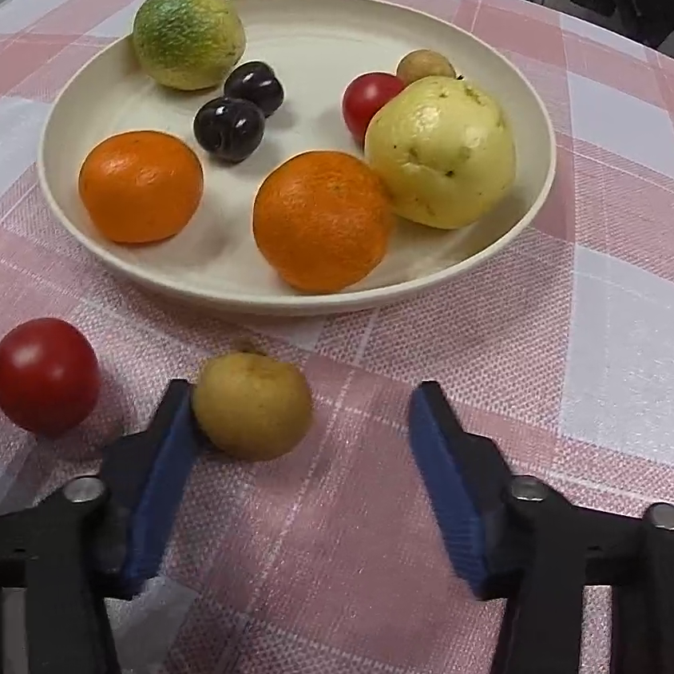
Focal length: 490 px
Operator: Should someone behind the camera, looking the same way, grab the loose red tomato at (45, 374) with their left or right hand if they want to reach across their body?
Robot: right
Operator: A curtain drawn sideways across the camera's view hides the loose red tomato at (45, 374) sooner than the small tan fruit at (254, 403). Was it drawn from the left or right?
Robot: left
